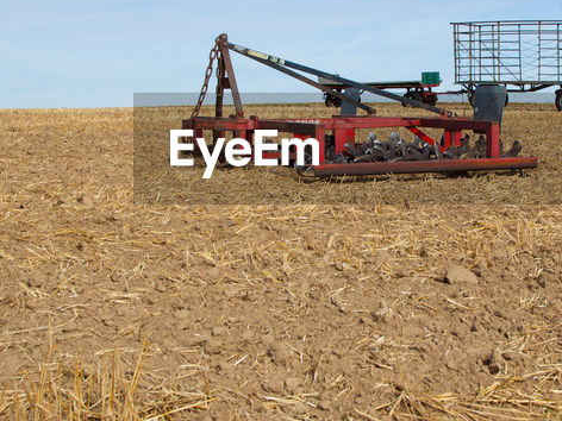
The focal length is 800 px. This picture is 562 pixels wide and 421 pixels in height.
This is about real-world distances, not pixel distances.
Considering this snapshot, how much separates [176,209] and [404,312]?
4.28m

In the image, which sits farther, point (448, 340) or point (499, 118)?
point (499, 118)

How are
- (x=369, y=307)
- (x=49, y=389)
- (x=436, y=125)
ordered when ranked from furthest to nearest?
1. (x=436, y=125)
2. (x=369, y=307)
3. (x=49, y=389)

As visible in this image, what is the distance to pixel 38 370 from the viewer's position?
4684mm

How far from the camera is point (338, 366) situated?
15.1 feet

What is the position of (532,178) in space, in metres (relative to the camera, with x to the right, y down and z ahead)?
(3.84, -0.48, 11.79)

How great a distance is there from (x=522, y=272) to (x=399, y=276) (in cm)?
94

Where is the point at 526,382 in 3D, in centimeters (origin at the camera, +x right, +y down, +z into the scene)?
(139, 96, 446)

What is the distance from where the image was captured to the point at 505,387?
4.40m

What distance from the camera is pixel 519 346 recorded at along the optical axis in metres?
4.80

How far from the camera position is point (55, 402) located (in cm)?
423

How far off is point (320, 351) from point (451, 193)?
610 centimetres

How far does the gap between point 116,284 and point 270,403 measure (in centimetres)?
213

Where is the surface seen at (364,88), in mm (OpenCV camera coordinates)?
(1609, -2313, 14847)

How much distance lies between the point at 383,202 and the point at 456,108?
24.6 meters

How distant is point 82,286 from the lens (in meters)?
5.98

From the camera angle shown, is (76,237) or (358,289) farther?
(76,237)

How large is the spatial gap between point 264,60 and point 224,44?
0.90 metres

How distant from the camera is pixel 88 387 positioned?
173 inches

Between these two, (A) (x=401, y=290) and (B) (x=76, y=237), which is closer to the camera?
(A) (x=401, y=290)

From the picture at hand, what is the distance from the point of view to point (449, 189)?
10835 mm

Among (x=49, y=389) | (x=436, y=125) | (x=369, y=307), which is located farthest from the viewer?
(x=436, y=125)

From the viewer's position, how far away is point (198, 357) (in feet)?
15.6
